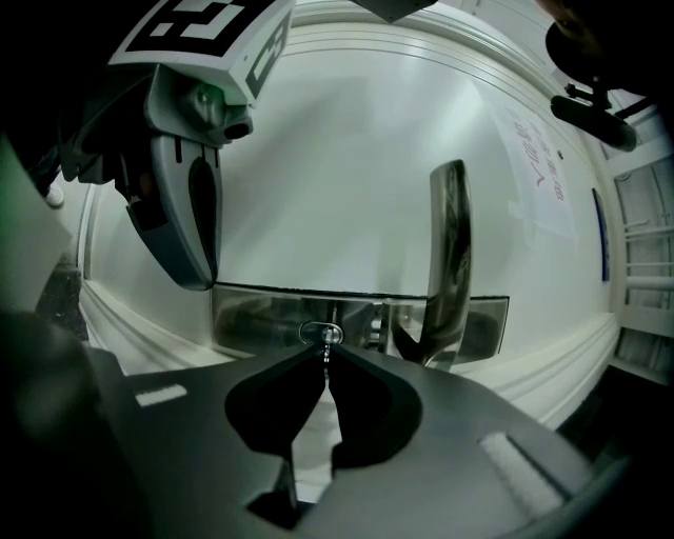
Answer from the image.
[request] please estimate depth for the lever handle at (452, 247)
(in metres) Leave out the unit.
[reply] 0.074
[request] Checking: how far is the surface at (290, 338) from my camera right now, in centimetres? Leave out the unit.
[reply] 13.7
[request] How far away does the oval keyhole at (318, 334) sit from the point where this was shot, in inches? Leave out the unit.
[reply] 5.2
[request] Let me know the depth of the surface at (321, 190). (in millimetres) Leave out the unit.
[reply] 149
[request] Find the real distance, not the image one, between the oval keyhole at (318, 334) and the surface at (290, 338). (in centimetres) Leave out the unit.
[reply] 2.8
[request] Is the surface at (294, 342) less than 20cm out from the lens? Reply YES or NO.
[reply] YES
